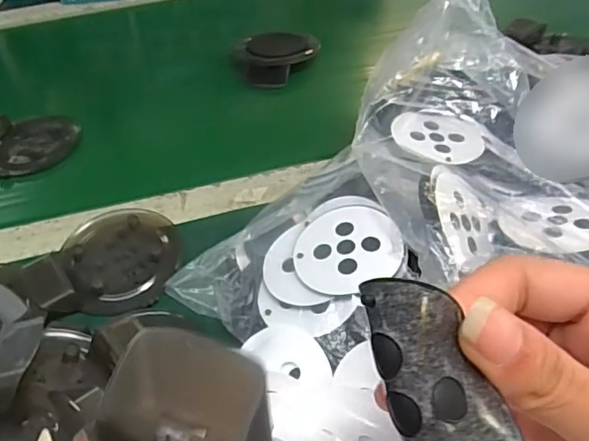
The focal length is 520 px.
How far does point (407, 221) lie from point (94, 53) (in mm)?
628

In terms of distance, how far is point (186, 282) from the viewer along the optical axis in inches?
13.27

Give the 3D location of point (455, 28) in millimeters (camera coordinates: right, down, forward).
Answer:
(106, -127, 353)

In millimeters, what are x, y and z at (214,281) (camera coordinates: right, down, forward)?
(-52, 40, 335)

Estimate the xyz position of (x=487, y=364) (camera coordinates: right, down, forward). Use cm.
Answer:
(4.8, 3.6, 13.5)

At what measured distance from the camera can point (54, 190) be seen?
85.7cm

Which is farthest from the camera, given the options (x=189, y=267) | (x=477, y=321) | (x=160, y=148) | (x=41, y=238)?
(x=160, y=148)

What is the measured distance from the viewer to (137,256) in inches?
14.33

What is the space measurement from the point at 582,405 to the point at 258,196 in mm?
297

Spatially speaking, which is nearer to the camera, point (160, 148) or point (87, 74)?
point (87, 74)

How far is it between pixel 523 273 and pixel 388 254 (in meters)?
0.131

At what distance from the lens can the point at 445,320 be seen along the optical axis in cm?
13.2

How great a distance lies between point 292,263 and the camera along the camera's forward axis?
307 mm

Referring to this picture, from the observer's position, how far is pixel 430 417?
0.126 m

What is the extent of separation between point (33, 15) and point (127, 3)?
0.411ft

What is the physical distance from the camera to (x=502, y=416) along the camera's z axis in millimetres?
133

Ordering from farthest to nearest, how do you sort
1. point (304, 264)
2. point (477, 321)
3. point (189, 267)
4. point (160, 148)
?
point (160, 148), point (189, 267), point (304, 264), point (477, 321)

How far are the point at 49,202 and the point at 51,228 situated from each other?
529 millimetres

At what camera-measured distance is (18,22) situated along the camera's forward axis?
0.672m

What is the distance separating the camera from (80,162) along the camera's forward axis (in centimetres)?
85.0

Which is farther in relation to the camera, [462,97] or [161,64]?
[161,64]

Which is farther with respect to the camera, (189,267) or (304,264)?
(189,267)

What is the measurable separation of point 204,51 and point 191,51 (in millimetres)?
20
